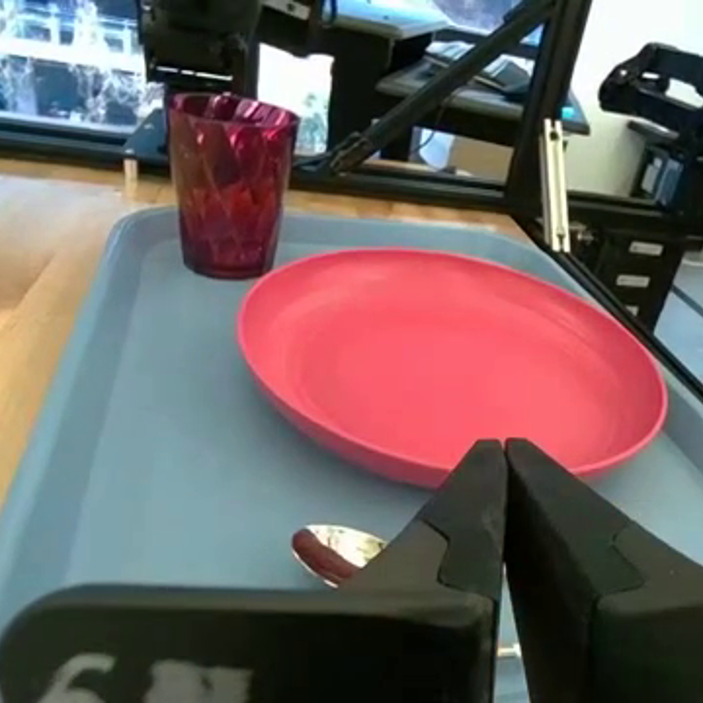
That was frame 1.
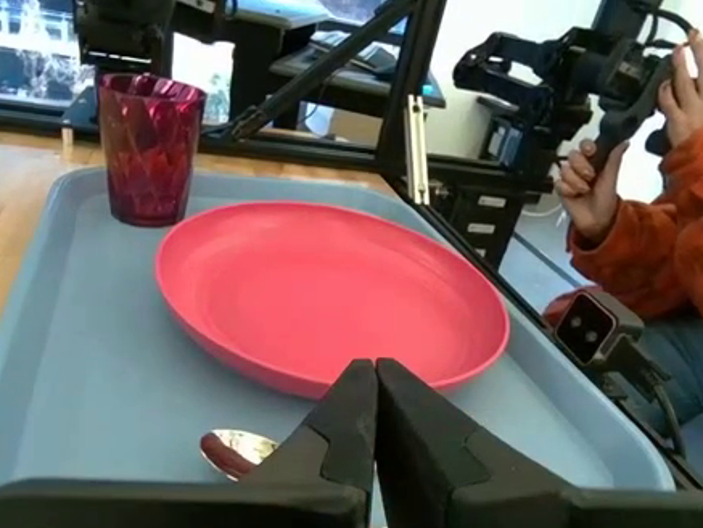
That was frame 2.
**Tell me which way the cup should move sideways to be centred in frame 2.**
right

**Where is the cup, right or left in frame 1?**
left

